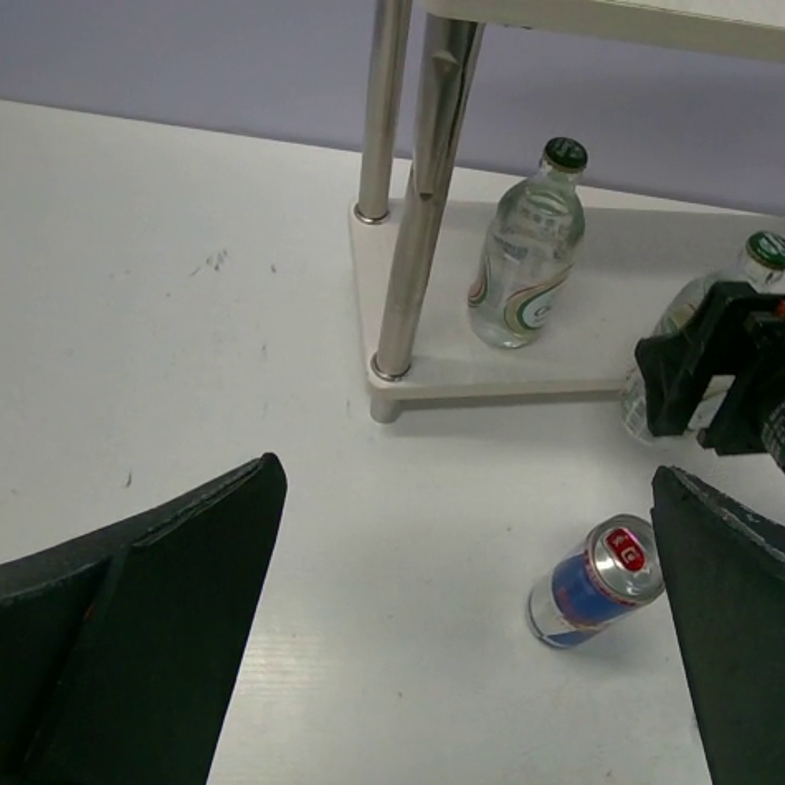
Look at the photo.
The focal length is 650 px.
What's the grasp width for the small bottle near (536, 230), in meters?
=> 0.059 meters
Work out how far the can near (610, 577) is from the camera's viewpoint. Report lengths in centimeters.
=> 36.0 centimeters
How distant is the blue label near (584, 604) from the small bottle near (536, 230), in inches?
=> 9.2 inches
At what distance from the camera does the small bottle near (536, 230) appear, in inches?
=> 16.4 inches
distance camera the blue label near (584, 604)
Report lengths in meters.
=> 0.381 meters
